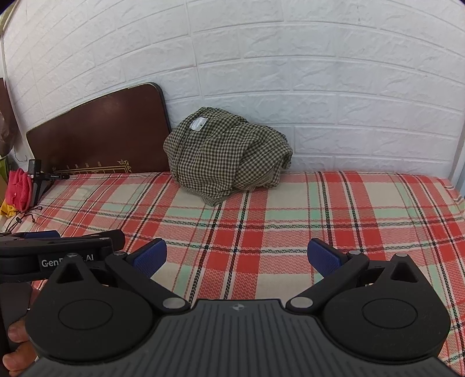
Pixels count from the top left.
I'm trying to tell which is farther from the camera, the red plaid bedsheet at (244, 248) or the brown headboard. The brown headboard
Edge to edge, how wide is the grey cloth? 23.4 centimeters
Distance between the grey cloth at (231, 155) and the red plaid bedsheet at (244, 248) please 16.9 centimeters
